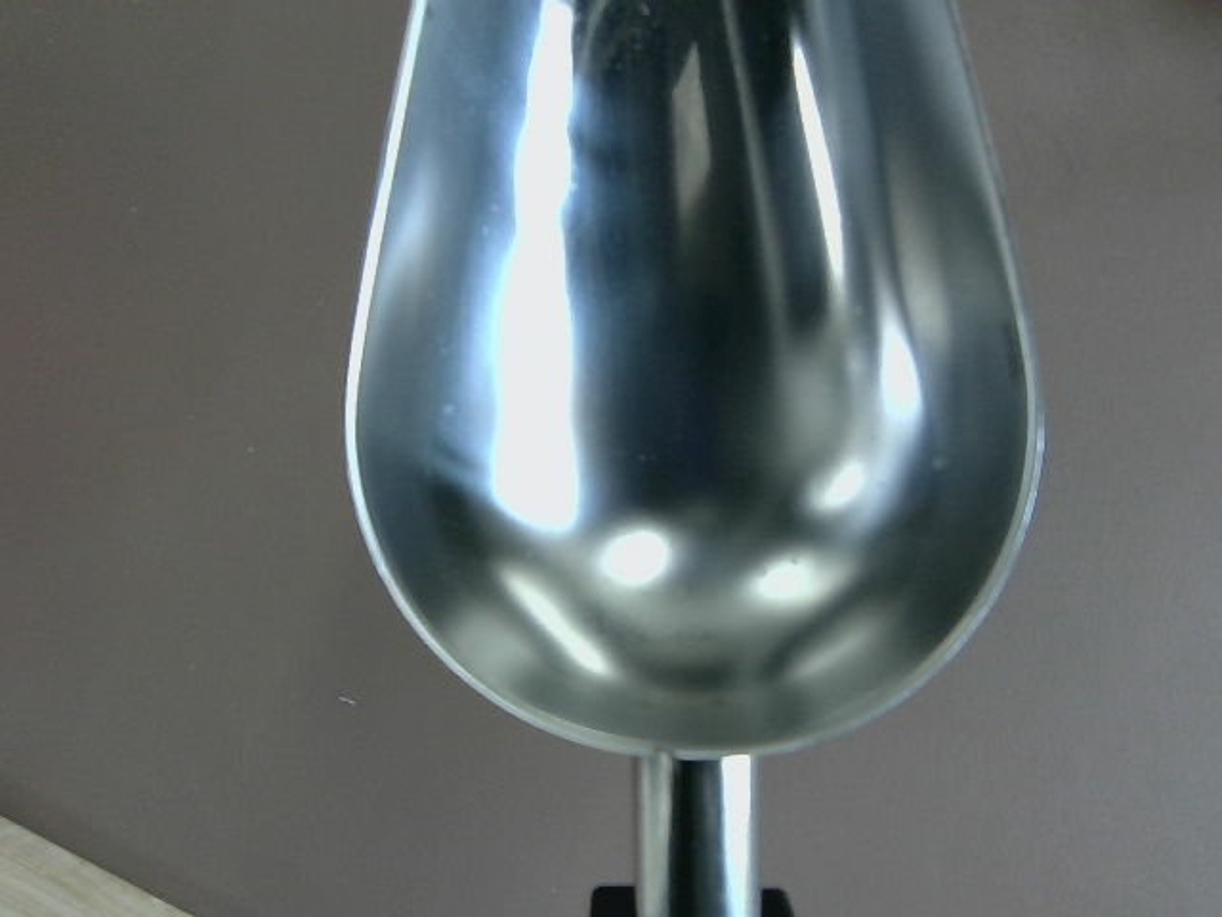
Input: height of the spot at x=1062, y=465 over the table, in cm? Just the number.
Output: 0.0
